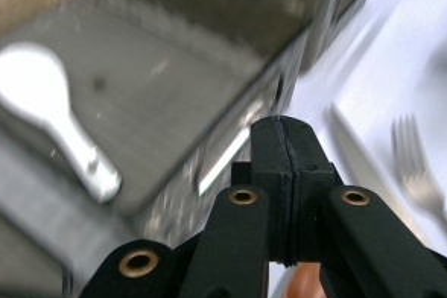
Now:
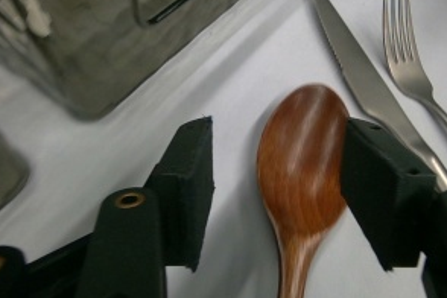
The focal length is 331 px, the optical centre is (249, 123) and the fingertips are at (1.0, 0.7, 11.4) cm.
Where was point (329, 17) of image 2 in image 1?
[346, 139]
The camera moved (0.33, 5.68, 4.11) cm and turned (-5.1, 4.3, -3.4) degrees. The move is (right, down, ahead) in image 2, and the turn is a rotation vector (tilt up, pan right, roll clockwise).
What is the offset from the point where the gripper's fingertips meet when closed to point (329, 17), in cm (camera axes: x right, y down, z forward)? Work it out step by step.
In image 1: (346, 139)
Lens distortion: small
With the camera's turn undone = (346, 139) rotated by (5.1, -4.3, 3.4) degrees = (319, 114)
Disparity in y = 114 - 17 = 97 px
Pixels from centre = 114 - 123 = -9 px
Depth = (focal length · move down - pixels from centre · move ahead) / disparity = (331 · 5.68 - (-9) · 4.11) / 97 = (1880.08 - (-36.99)) / 97 = 1917.07 / 97 = 19.8 cm
Right of the camera = (x - centre x) · depth / focal length = (329 - 249) · 19.8 / 331 = 4.8 cm
Down from the camera = (y - centre y) · depth / focal length = (17 - 123) · 19.8 / 331 = -6.3 cm
From the fingertips = (right, down, depth) - fingertips = (4.8, -6.3, 19.8) - (1.0, 0.7, 11.4) = (3.8, -7.0, 8.4) cm
Would closing now pinch that exact spot? no
